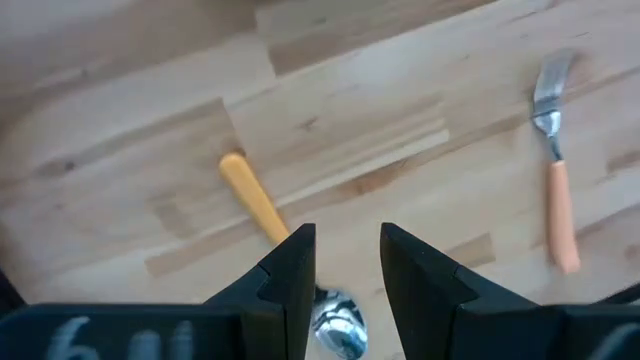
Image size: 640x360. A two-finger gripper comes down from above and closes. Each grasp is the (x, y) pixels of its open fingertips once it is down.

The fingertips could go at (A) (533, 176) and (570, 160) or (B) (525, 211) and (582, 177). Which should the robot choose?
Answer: B

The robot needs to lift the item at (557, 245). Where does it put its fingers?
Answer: [[539, 223], [574, 207]]

